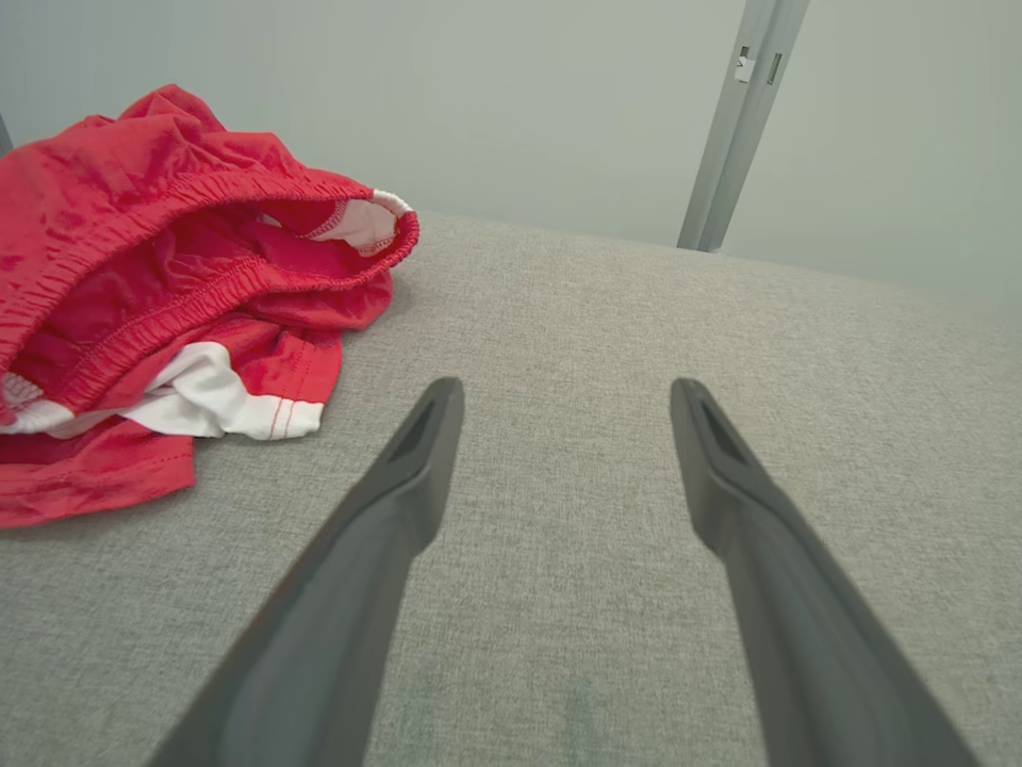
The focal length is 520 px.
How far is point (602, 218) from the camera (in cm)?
71.9
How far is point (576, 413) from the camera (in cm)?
23.9
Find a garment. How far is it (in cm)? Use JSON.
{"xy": [115, 297], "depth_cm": 18.8}
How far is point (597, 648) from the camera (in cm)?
16.6
